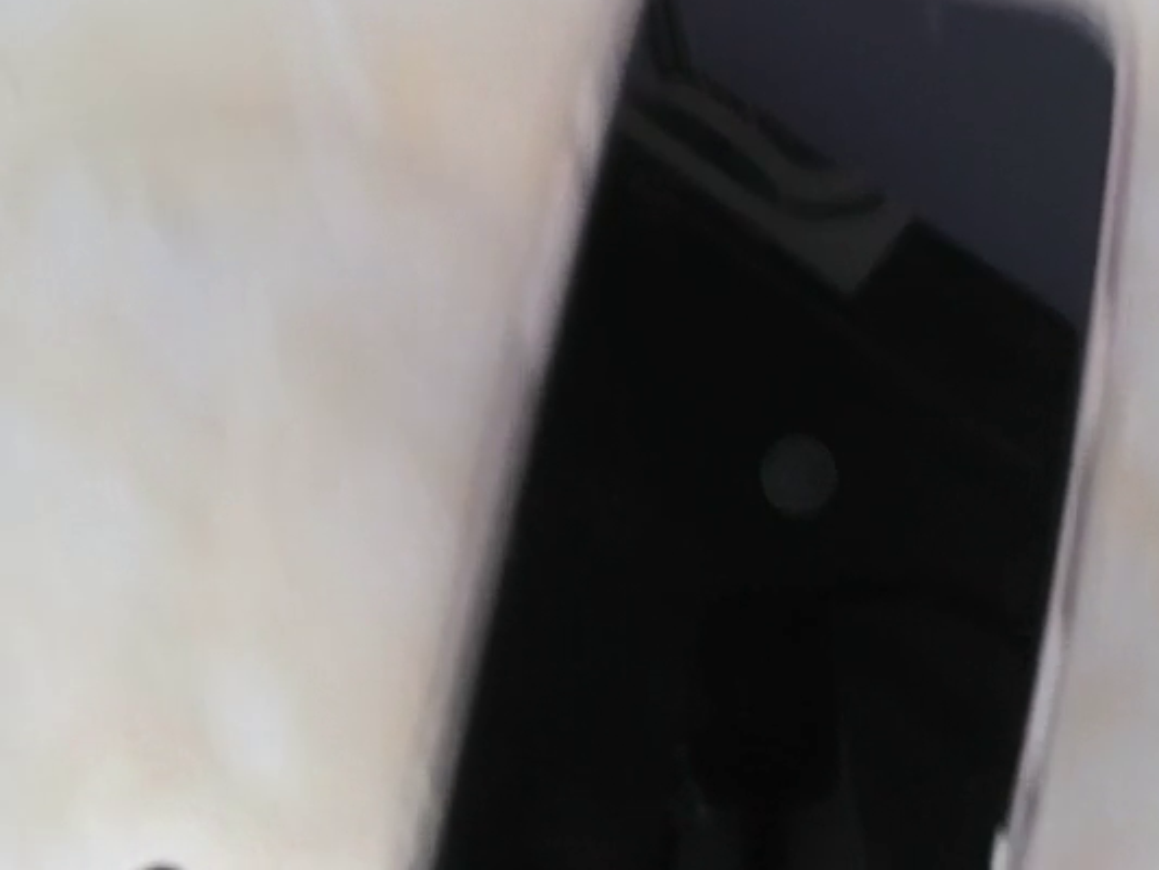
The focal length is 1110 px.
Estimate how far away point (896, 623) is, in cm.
13.7
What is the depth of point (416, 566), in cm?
14.6
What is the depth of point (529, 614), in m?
0.14
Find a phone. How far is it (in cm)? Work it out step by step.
Location: (766, 614)
Endpoints: (543, 393), (1065, 490)
Span in the image = sqrt((1065 - 543)^2 + (490 - 393)^2) = 531 px
Physical span: about 7.0 cm
Depth = focal length * physical span / span in the image = 1110 * 7.0 / 531 = 14.6 cm
